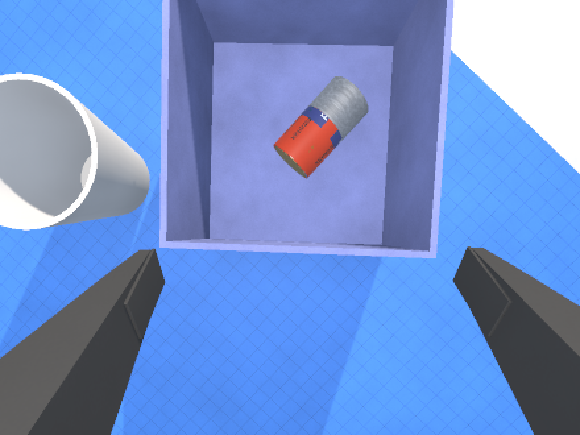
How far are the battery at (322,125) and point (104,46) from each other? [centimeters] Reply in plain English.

Going straight from the battery at (322,125) to point (104,46) covers 18.1 cm.

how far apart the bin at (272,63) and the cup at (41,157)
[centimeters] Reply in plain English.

Going straight from the bin at (272,63) to the cup at (41,157) covers 17.2 cm.

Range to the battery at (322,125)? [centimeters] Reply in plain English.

The battery at (322,125) appears at a camera distance of 21.9 cm.

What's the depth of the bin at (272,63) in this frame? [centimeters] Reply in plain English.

The camera is separated from the bin at (272,63) by 25.5 cm.

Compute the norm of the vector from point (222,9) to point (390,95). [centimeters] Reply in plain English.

The real-world distance between point (222,9) and point (390,95) is approximately 12.8 cm.

